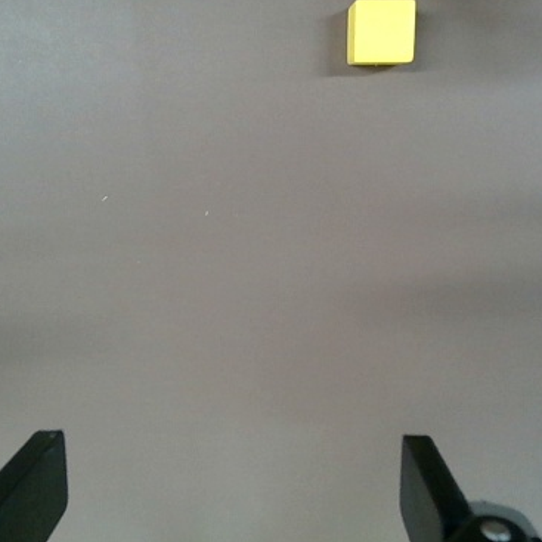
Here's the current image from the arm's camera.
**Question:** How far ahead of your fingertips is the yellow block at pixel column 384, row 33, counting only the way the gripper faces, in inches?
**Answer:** 13.0 inches

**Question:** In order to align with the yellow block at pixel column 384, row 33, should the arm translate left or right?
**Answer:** right

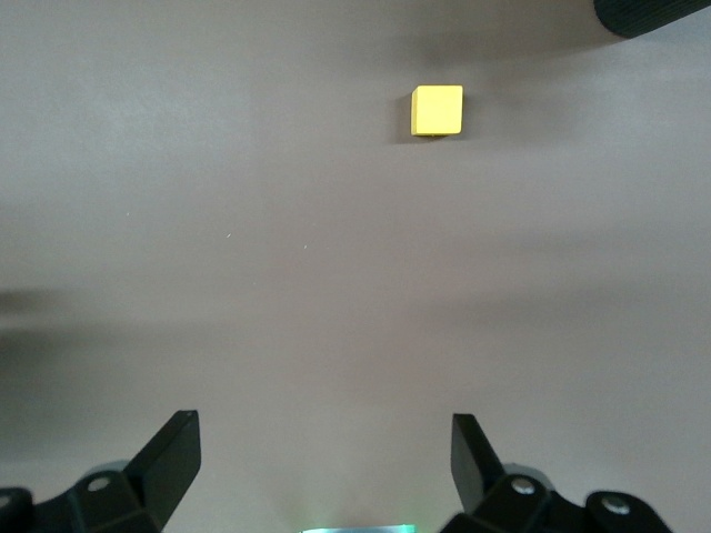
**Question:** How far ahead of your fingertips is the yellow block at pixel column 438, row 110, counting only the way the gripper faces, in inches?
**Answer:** 13.0 inches

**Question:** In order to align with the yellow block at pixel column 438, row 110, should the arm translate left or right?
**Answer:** right

